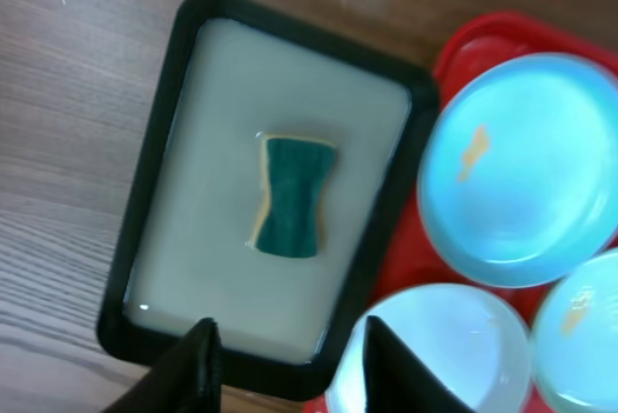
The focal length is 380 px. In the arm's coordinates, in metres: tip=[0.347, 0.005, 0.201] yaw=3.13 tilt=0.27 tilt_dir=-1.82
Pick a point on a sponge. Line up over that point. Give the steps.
Sponge: pixel (297, 159)
Where the gripper would land: (273, 199)
Offset right in the image ≈ 0.017 m
Offset up in the image ≈ 0.029 m
Image right, in the arm's axes = (cos(yaw), sin(yaw)) = (cos(3.13), sin(3.13)) = (-1.000, 0.012)
Image up, in the arm's axes = (-sin(yaw), cos(yaw)) = (-0.012, -1.000)
Move = offset right × image right + offset up × image up = 0.017 × (-1.000, 0.012) + 0.029 × (-0.012, -1.000) = (-0.017, -0.029) m
Target = tip + move = (0.347, 0.005) + (-0.017, -0.029) = (0.330, -0.024) m
Distance to move = √((-0.017)² + (-0.029)²) = 0.034 m
Already lined up (within 0.02 m)? 0.034 ≥ 0.02, so no
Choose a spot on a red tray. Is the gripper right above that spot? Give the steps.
Red tray: pixel (501, 37)
Where the gripper would land: (273, 199)
Offset right in the image ≈ 0.174 m
Offset up in the image ≈ 0.122 m
Image right, in the arm's axes = (cos(yaw), sin(yaw)) = (cos(3.13), sin(3.13)) = (-1.000, 0.012)
Image up, in the arm's axes = (-sin(yaw), cos(yaw)) = (-0.012, -1.000)
Move = offset right × image right + offset up × image up = 0.174 × (-1.000, 0.012) + 0.122 × (-0.012, -1.000) = (-0.175, -0.120) m
Target = tip + move = (0.347, 0.005) + (-0.175, -0.120) = (0.172, -0.115) m
Distance to move = √((-0.175)² + (-0.120)²) = 0.212 m
Lined up (within 0.02 m)? 0.212 ≥ 0.02, so no
